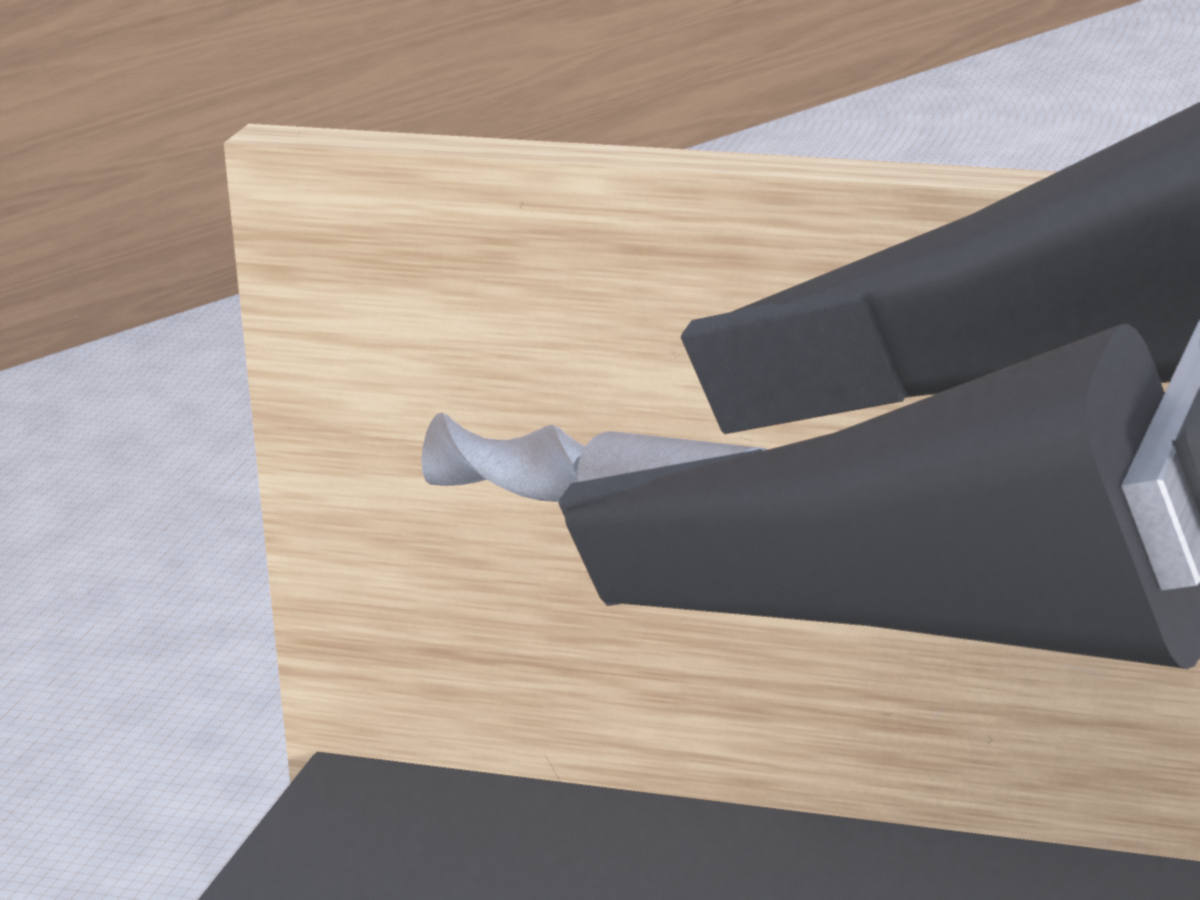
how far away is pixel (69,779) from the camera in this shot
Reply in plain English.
Measured from the camera, pixel (69,779) is 102.8 inches away.
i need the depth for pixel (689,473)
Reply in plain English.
Pixel (689,473) is at a depth of 18.2 inches.
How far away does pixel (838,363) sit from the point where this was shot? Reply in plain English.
Pixel (838,363) lies at roughly 19.9 inches from the camera.
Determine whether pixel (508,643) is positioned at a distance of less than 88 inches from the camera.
Yes
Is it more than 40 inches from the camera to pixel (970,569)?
No
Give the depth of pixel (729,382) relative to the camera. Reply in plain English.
Pixel (729,382) lies at roughly 20.3 inches from the camera.
